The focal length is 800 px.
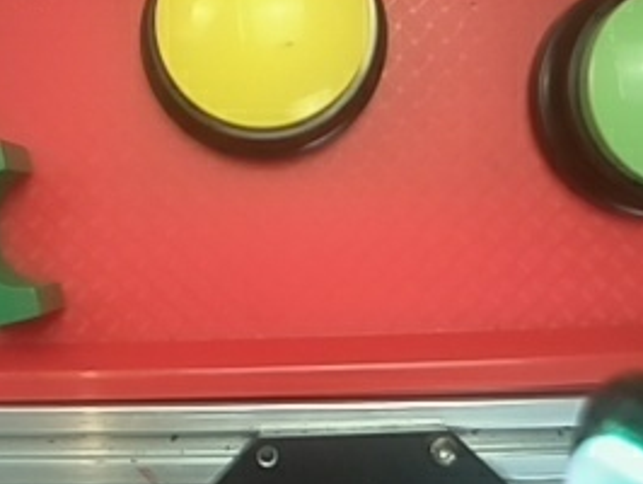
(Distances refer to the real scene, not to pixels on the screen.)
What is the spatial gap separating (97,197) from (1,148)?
41 millimetres

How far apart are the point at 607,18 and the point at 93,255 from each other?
20.7cm

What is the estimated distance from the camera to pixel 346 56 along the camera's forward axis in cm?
28.1

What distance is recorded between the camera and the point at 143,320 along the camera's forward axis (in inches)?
12.03

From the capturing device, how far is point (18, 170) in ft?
0.948

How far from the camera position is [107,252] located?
30.4 cm

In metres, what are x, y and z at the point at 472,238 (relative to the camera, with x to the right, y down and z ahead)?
(0.058, -0.001, 0.311)

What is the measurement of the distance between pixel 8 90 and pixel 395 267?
0.541 feet

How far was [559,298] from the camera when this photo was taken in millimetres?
313

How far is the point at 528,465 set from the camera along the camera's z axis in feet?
1.019

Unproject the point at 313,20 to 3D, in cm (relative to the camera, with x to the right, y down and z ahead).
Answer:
(-0.3, -7.7, 27.8)

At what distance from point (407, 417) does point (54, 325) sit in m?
0.141

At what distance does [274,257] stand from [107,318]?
0.068 meters

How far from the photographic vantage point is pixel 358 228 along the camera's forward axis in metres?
0.309

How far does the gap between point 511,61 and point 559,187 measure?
52 mm

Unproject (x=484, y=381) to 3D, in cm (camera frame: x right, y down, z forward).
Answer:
(6.1, 5.2, 30.2)

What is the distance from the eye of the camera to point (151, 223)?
1.000 ft

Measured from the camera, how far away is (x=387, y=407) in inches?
12.24
